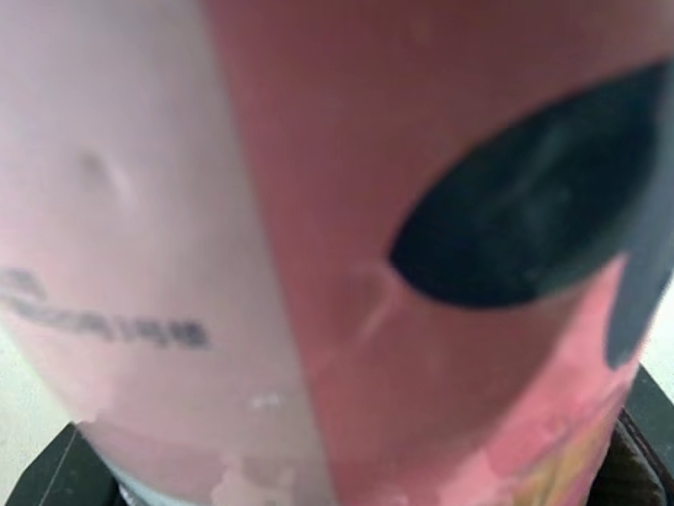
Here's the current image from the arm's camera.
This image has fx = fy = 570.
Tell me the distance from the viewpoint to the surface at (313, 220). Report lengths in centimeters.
4.4
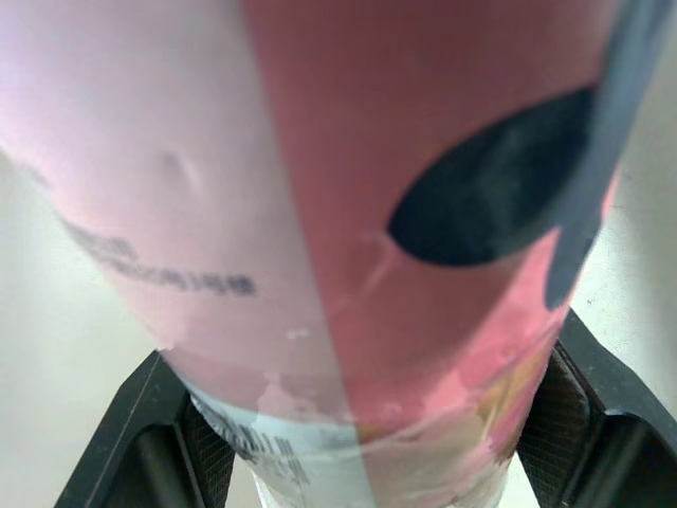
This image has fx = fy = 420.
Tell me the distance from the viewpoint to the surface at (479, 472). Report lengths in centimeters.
6.6
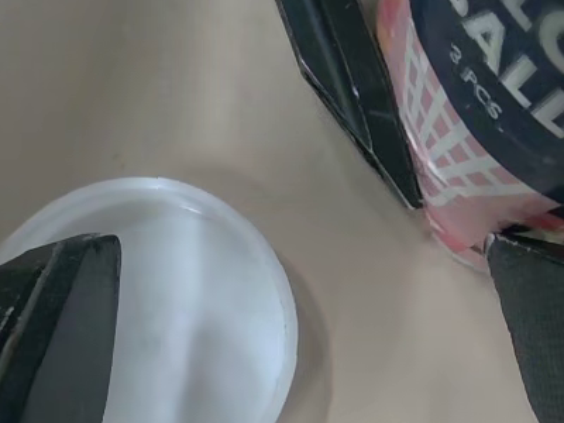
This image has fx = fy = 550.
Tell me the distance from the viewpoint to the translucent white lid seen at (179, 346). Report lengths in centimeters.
11.5
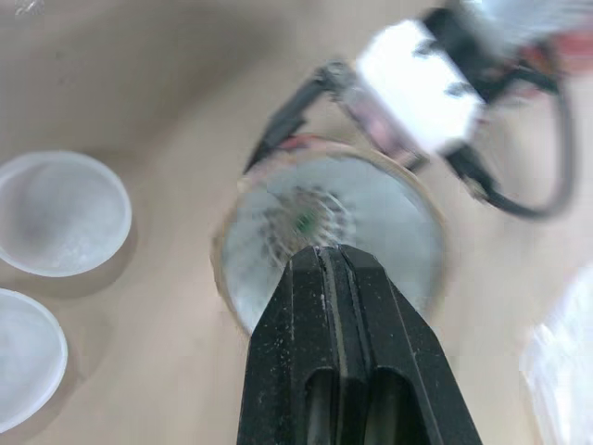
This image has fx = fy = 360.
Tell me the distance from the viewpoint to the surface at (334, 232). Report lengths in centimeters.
13.4
